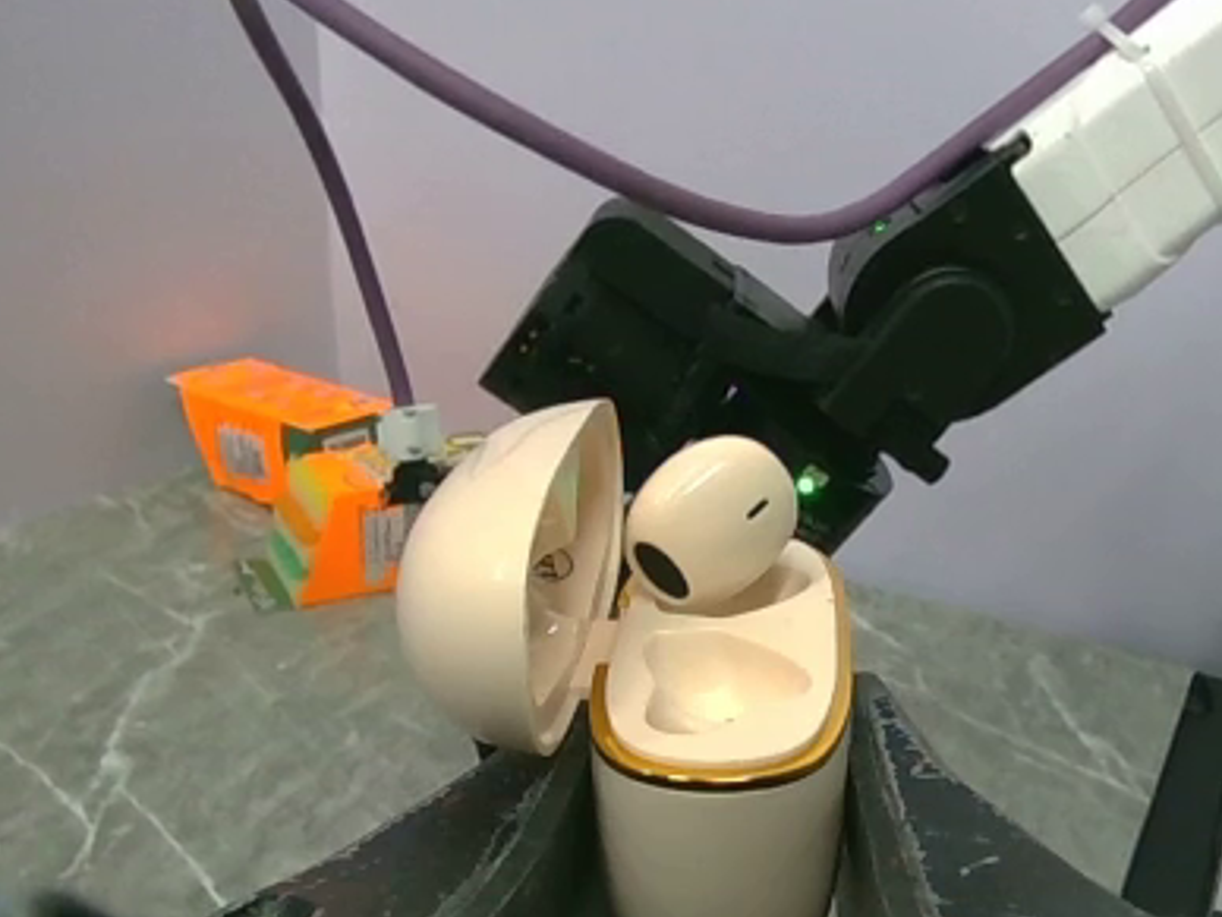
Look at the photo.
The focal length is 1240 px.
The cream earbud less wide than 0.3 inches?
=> no
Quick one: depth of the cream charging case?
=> 4.4 inches
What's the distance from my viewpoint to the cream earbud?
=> 4.7 inches
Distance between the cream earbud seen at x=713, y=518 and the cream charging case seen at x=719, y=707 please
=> 0.8 inches
